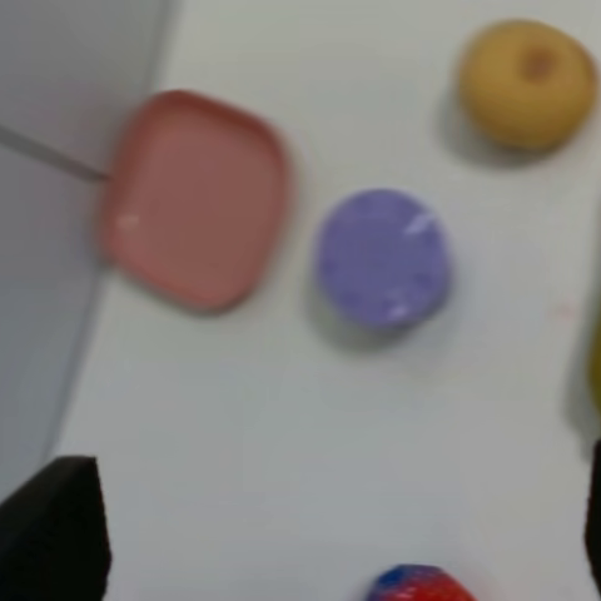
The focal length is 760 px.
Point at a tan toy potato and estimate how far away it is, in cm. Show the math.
Pixel: (529, 84)
Edge pixels: (468, 46), (582, 122)
Size in the image = √((582 - 468)² + (122 - 46)²) = 137 px
Real size ≈ 7.4 cm
Distance = focal length · real size / size in the image = 760 · 7.4 / 137 = 41.1 cm
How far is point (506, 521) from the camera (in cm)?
42.4
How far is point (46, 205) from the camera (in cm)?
48.2
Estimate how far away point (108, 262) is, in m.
0.54
